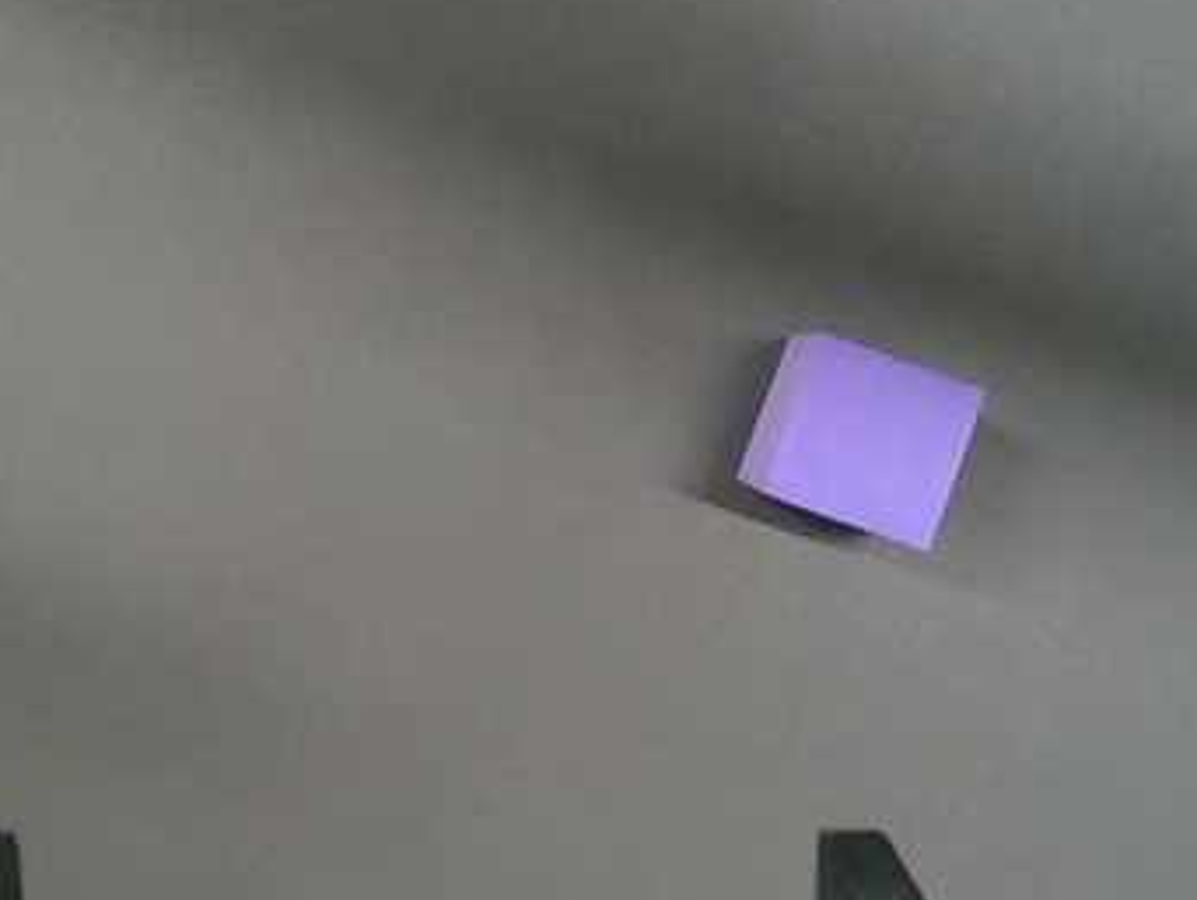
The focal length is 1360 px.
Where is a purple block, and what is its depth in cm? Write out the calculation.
Position in the image: (866, 432)
Edges: (832, 520), (889, 358)
Apparent size = sqrt((889 - 832)^2 + (520 - 358)^2) = 172 px
True size ≈ 5.9 cm
Depth = focal length * true size / apparent size = 1360 * 5.9 / 172 = 46.7 cm
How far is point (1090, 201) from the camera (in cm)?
52.6
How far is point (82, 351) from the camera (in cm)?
53.9
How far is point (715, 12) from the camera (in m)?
0.53
